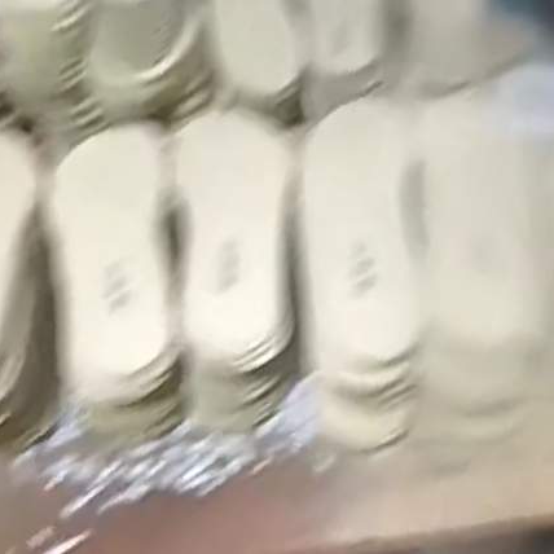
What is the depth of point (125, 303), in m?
0.552
